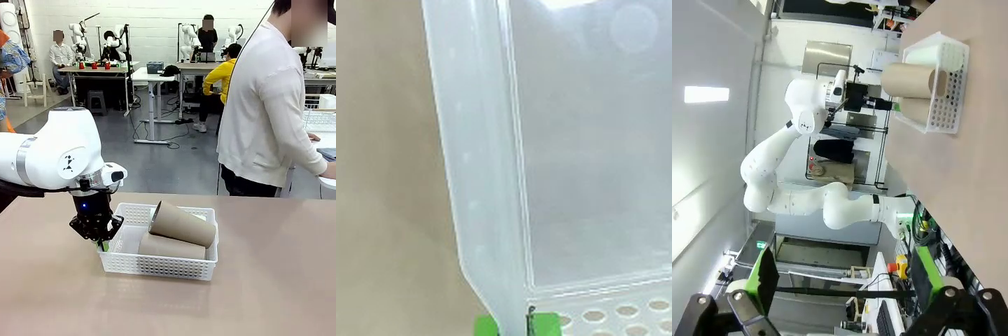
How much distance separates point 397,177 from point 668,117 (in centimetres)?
9.0

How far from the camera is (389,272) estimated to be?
0.657 feet

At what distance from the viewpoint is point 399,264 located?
19.9 cm

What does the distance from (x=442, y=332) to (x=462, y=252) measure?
10.8 cm

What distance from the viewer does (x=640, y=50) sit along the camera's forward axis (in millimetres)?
181

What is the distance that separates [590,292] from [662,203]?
0.039 m

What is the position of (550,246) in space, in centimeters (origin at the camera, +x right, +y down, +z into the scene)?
(1.6, 2.6, 19.9)

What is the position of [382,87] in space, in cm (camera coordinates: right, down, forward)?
(-3.7, -2.4, 17.7)

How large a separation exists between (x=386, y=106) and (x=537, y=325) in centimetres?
8.3

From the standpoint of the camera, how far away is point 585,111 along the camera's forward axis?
0.613 feet

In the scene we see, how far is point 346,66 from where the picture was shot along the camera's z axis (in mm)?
174

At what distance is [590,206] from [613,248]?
0.68 inches

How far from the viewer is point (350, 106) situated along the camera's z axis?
178 mm

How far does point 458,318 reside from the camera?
8.25 inches

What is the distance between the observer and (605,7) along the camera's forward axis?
0.565 ft

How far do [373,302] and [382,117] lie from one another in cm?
6.7

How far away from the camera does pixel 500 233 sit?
11.5cm

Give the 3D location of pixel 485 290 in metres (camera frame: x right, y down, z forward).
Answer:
(-0.004, 0.024, 0.117)
